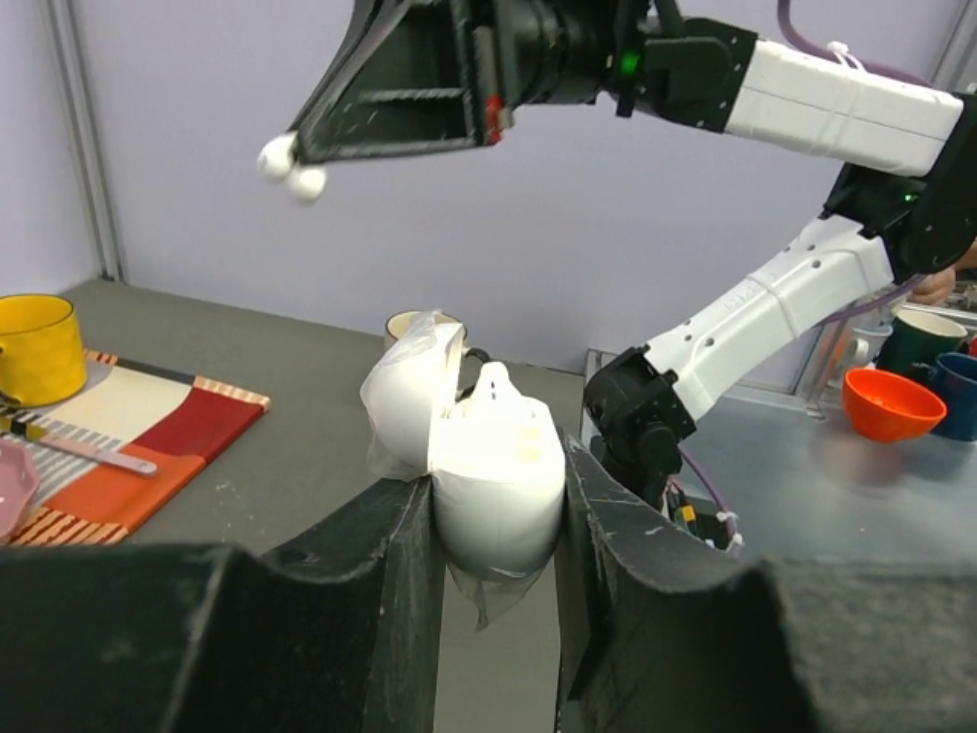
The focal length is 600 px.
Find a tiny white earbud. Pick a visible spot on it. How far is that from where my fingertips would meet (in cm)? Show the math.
Where the fingertips would meet: at (500, 444), depth ≈ 14.9 cm
Tiny white earbud: at (277, 161), depth ≈ 22.5 cm
Forward = object depth − fingertip depth = 22.5 − 14.9 = 7.6 cm
Right of the fingertips ≈ -8.4 cm
Down from the fingertips ≈ -9.8 cm
Distance = √(forward² + right² + down²) = √(7.6² + (-8.4)² + (-9.8)²) = 15.0 cm
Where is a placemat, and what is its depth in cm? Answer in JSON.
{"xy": [171, 419], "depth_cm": 58.6}
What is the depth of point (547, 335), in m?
0.834
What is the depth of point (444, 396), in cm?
11.4
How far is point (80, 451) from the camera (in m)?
0.529
